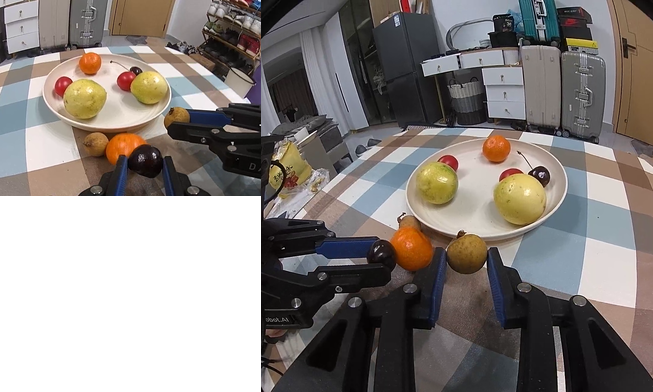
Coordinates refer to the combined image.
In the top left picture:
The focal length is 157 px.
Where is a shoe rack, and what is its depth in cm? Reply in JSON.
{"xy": [238, 34], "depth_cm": 115.5}
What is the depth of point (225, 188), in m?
0.164
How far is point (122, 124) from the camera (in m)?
0.201
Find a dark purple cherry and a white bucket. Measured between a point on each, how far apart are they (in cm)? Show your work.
Dark purple cherry: pixel (146, 167), depth ≈ 11.4 cm
White bucket: pixel (239, 81), depth ≈ 101.2 cm
Gap across the image ≈ 79.7 cm
Depth gap = 101.2 - 11.4 = 89.8 cm
Total distance = √(gap across the image² + depth gap²) = √(79.7² + 89.8²) = 120.1 cm
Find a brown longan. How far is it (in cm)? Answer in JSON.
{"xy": [96, 144], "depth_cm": 15.0}
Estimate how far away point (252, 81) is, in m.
1.043
